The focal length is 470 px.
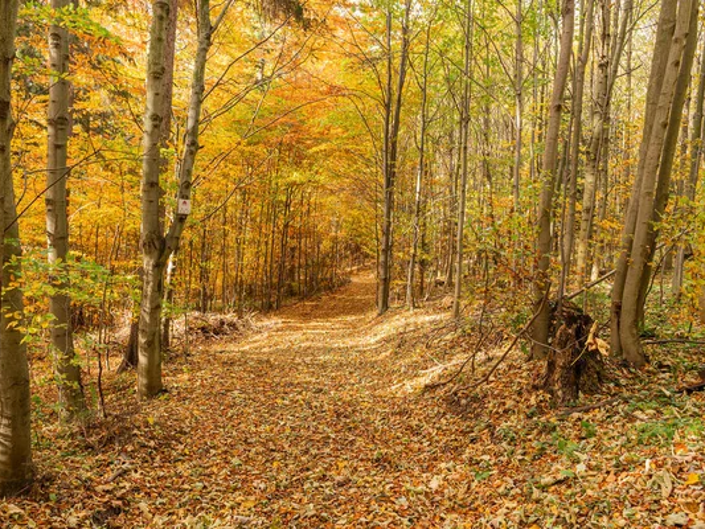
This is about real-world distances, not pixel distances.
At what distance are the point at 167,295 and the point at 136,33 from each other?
631 cm

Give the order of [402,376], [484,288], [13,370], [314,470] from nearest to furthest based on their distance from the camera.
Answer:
[13,370] → [314,470] → [484,288] → [402,376]

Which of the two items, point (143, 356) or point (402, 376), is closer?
point (143, 356)

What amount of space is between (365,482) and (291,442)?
1.48 metres

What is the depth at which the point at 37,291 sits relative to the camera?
4.38 metres

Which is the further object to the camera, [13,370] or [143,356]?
[143,356]

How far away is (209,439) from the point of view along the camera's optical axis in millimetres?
5932

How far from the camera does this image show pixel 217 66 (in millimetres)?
12092

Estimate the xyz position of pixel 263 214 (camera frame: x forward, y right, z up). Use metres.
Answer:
(21.12, -4.02, 2.25)

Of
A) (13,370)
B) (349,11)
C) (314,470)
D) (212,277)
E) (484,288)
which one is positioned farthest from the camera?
(212,277)

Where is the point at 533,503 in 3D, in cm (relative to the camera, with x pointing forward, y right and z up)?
(384, 147, -194)

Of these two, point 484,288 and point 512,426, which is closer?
point 512,426

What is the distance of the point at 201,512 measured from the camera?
432cm

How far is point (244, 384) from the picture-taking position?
27.8 ft

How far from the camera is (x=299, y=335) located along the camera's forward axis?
589 inches

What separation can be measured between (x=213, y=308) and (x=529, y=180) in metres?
17.1

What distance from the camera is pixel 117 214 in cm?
1027

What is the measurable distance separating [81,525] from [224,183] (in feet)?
38.9

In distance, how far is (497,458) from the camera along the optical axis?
4.86 metres

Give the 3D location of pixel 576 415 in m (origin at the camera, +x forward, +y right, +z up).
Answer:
(5.12, 2.42, -1.64)

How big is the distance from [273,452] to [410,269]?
398 inches

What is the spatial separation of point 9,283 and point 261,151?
12.5 m

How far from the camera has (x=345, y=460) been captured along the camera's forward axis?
5.49m
